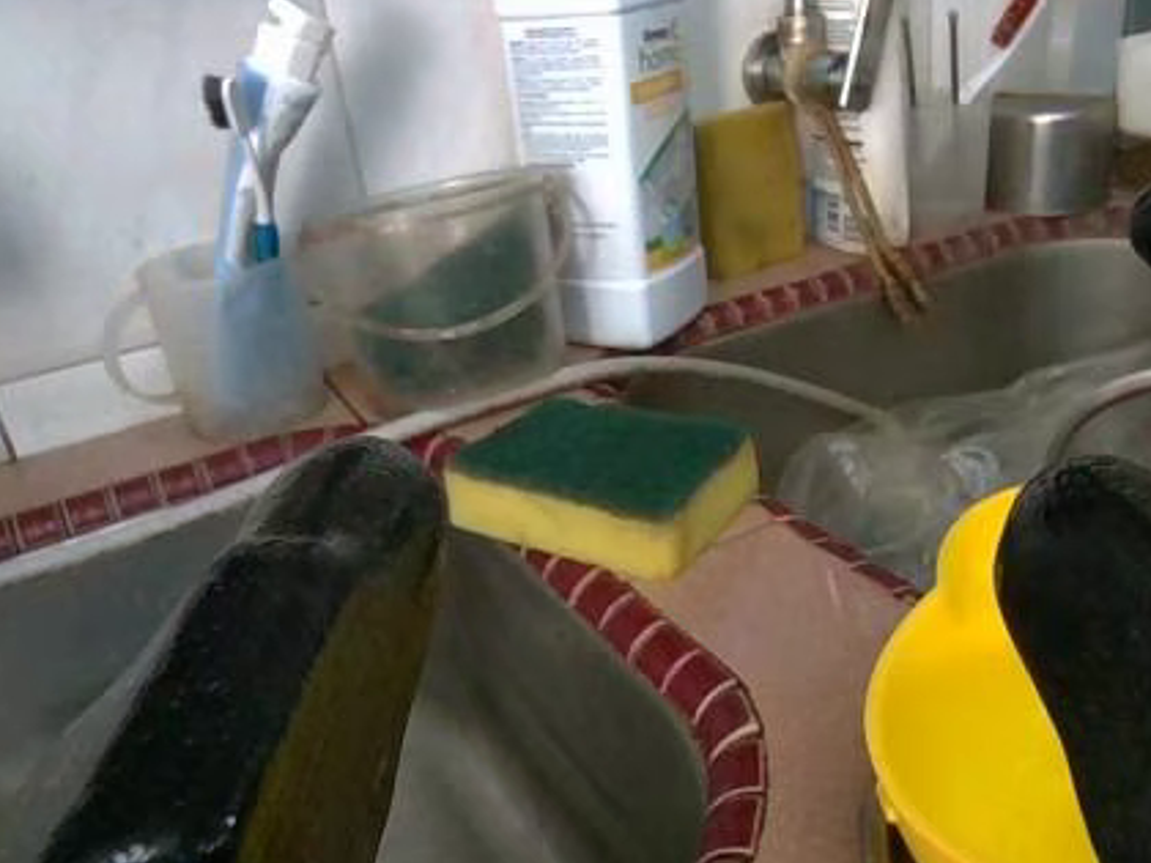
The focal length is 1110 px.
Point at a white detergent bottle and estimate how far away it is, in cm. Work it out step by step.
Location: (596, 91)
Endpoints: (512, 107), (690, 95)
Apparent size = √((690 - 512)² + (107 - 95)²) = 178 px
Physical size ≈ 8.5 cm
Distance from the camera = focal length × physical size / apparent size = 1110 × 8.5 / 178 = 53.0 cm
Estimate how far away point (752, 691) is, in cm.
30.7
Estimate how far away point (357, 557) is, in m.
0.079
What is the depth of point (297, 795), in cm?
6.4
